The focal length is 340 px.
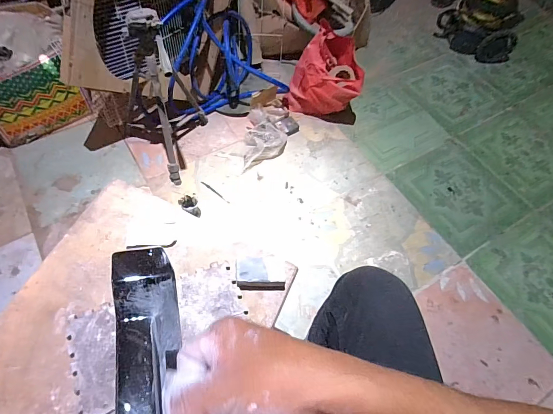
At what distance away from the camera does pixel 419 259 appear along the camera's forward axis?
1151 millimetres

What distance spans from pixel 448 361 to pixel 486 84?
1240mm

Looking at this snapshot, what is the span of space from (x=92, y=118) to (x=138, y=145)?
23.4cm

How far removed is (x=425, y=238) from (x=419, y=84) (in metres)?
0.76

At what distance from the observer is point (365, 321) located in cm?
50.0

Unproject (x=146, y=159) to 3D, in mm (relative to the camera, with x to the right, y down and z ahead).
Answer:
(-490, -179, 1211)

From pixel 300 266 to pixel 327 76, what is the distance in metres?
0.69

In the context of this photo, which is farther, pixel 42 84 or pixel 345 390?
pixel 42 84

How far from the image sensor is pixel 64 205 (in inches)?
42.18

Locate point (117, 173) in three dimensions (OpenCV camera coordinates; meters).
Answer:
(-0.583, -0.122, 1.165)

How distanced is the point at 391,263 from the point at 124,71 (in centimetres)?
108.8

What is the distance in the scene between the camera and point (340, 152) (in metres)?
1.35

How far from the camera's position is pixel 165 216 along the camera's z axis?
68.3cm

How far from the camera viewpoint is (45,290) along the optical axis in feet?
1.87

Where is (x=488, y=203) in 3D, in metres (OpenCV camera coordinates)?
(0.748, -0.012, 1.291)

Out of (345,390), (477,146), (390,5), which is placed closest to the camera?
(345,390)

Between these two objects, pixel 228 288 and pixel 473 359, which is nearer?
pixel 228 288

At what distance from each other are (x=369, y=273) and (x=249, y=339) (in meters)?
0.35

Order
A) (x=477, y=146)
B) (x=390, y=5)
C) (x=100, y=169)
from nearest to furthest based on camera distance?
1. (x=100, y=169)
2. (x=477, y=146)
3. (x=390, y=5)

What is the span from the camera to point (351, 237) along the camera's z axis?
1.18m

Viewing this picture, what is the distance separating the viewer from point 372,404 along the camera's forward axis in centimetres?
20.0

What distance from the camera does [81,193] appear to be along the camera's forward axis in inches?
43.48

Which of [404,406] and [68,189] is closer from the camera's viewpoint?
[404,406]
